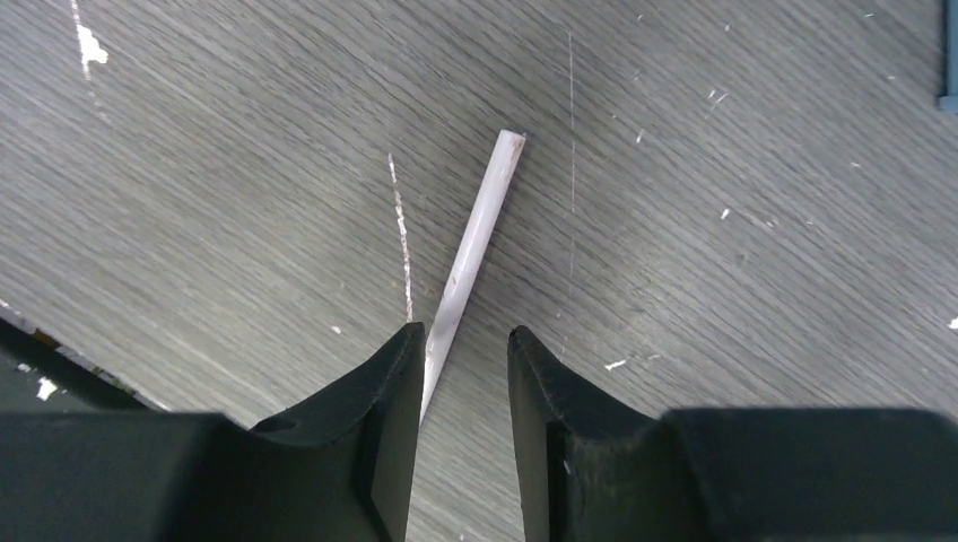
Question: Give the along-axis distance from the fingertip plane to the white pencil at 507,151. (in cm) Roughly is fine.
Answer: 4

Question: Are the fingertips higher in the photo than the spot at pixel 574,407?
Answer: yes

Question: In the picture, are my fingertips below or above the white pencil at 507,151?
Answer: below

